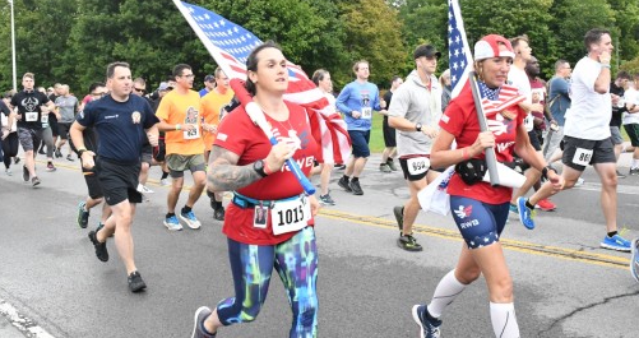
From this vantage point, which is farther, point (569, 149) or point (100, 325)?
point (569, 149)

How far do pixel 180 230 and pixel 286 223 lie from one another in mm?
5135

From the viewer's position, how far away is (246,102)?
3.25m

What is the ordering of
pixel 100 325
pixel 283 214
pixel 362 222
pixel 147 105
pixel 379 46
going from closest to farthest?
pixel 283 214
pixel 100 325
pixel 147 105
pixel 362 222
pixel 379 46

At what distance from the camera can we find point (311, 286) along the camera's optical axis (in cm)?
335

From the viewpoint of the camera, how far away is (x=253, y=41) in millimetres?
4105

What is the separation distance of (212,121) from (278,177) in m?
5.70

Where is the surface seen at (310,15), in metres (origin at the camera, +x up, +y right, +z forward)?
(9.91, -0.58, 41.33)

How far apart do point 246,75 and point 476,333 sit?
2328mm

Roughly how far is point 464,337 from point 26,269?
4.47 metres

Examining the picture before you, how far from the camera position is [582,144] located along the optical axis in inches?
258

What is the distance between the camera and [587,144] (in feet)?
21.4

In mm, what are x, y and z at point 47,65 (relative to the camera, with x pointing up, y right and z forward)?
(9060, -23825, 55994)

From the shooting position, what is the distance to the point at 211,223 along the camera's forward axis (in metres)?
8.53

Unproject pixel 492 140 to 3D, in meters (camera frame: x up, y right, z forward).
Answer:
(0.15, 0.94, 3.45)

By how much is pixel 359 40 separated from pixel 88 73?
1992 centimetres

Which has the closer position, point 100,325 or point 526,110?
point 526,110

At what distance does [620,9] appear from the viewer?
72695 mm

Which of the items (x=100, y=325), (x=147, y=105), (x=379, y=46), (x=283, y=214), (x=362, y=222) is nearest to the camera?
(x=283, y=214)

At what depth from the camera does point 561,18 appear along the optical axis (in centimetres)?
6286

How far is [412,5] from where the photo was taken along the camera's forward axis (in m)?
64.7

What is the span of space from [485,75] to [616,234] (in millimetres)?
3530

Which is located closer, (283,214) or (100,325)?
(283,214)
